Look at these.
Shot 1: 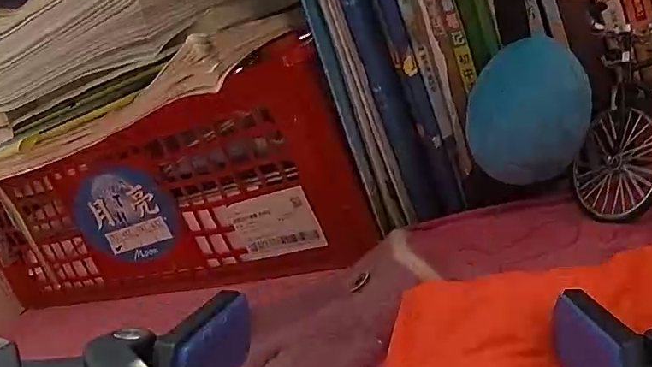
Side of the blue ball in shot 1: right.
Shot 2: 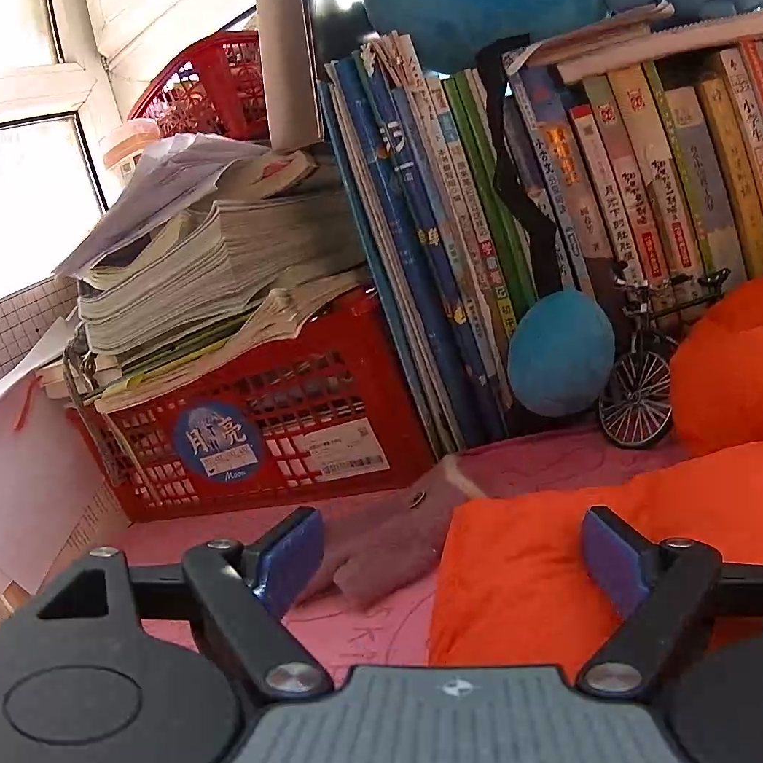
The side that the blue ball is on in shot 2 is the right.
